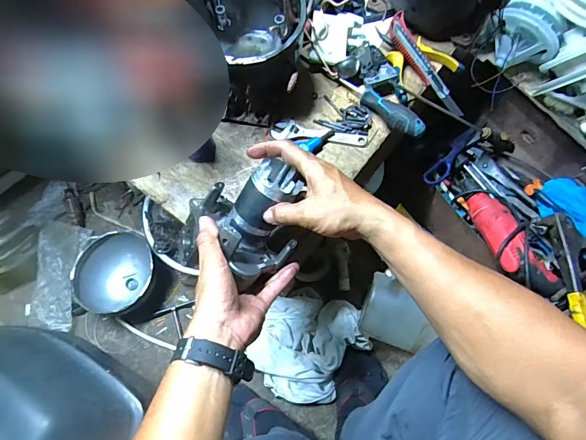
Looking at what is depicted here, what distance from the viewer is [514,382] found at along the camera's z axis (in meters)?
0.310

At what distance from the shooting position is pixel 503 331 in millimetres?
314

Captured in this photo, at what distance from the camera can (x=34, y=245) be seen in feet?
2.743

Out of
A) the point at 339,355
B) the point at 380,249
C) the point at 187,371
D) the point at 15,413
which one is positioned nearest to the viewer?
the point at 187,371

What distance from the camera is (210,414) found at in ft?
1.076

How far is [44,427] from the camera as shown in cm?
49.8

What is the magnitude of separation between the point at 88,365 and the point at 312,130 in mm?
505

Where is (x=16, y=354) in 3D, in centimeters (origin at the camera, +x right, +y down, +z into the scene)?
(-40.1, 19.7, 55.8)

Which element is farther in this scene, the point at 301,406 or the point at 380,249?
the point at 301,406

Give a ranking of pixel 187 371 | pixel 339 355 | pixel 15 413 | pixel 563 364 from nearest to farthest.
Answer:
pixel 563 364
pixel 187 371
pixel 15 413
pixel 339 355

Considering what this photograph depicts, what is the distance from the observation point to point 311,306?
31.34 inches

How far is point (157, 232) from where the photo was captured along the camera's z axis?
79.8 cm

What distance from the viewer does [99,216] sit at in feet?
3.026

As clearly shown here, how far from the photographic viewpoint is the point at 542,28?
723mm

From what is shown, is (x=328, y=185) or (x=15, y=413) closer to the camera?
(x=328, y=185)

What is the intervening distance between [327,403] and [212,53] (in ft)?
2.431

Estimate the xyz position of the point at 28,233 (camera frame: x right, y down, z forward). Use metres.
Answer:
(-0.564, 0.030, 0.832)

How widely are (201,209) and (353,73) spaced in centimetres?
33.5

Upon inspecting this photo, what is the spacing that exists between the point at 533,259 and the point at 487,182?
19.6 centimetres

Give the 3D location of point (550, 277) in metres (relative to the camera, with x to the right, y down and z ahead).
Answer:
(0.464, 0.103, 0.660)

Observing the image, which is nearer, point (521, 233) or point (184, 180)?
point (184, 180)

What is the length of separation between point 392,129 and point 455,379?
36.9 centimetres

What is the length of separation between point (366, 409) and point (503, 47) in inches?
29.22
